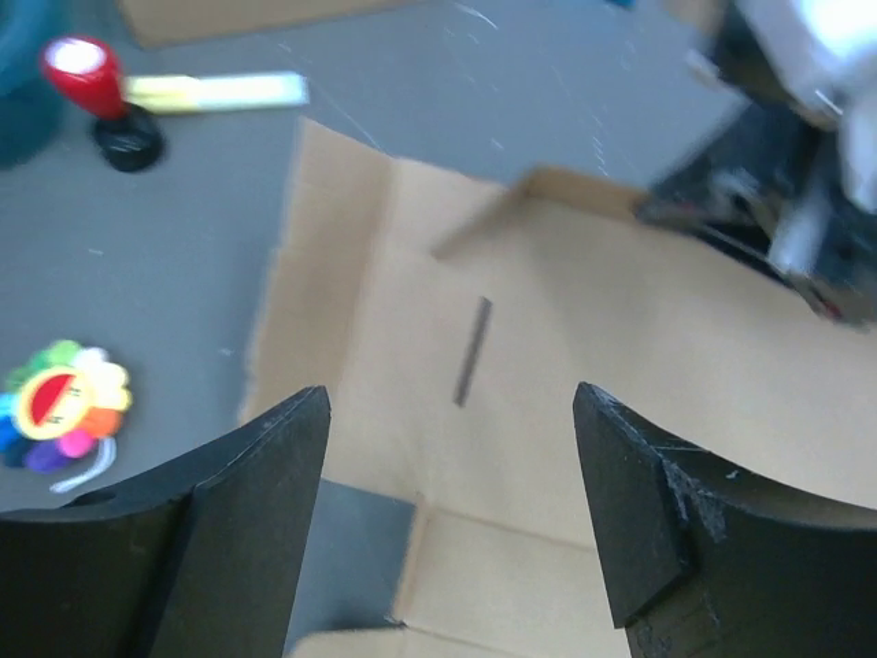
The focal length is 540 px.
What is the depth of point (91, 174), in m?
0.348
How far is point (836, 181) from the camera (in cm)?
12.8
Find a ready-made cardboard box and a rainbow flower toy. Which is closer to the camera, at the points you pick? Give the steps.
Ready-made cardboard box: pixel (156, 21), depth ≈ 37.4 cm
Rainbow flower toy: pixel (65, 403), depth ≈ 27.7 cm
Comparison: 27.7 < 37.4
Closer: rainbow flower toy
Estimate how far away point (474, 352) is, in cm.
32.6
